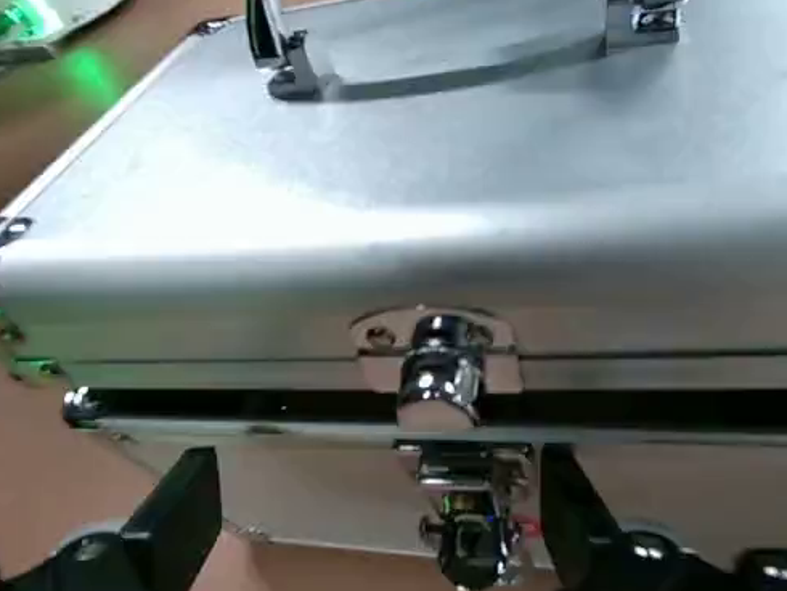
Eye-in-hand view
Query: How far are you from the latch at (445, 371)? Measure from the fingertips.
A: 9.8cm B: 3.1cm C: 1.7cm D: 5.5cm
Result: D
